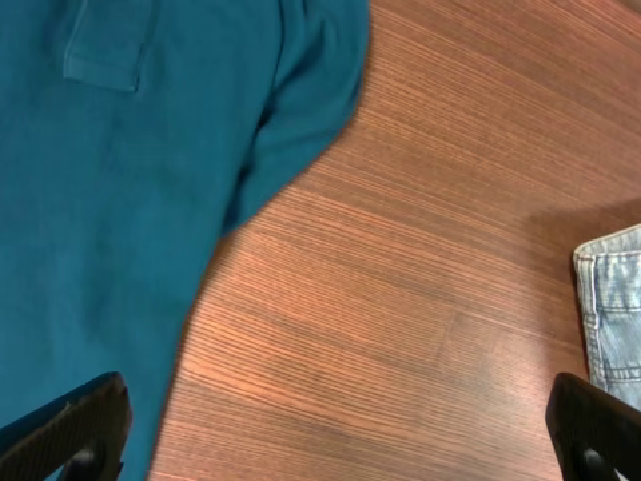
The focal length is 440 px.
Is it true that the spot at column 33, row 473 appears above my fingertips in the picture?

no

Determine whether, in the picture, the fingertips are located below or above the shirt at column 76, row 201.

below

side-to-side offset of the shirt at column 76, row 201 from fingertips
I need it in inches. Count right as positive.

-5.3

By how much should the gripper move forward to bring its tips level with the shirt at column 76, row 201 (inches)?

5.2

